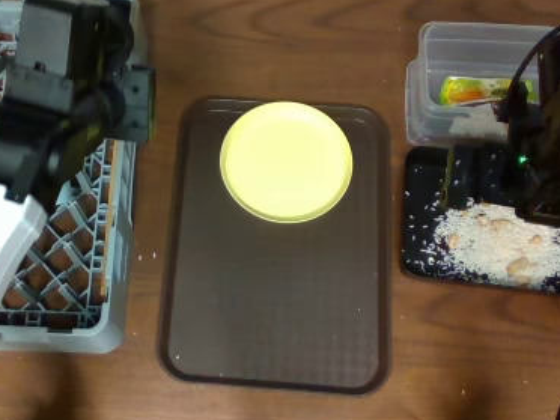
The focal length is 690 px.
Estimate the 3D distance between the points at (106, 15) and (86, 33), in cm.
2.3
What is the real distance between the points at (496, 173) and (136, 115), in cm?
35.8
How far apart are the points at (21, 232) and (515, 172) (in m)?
0.463
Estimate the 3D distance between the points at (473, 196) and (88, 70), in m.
0.401
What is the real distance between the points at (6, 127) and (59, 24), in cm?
8.0
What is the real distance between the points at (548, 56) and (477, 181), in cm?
13.1
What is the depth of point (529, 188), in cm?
64.3
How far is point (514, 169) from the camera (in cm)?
65.3
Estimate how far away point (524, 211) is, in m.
0.675
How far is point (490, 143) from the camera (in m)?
0.688
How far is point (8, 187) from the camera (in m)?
0.433
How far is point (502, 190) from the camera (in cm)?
67.3
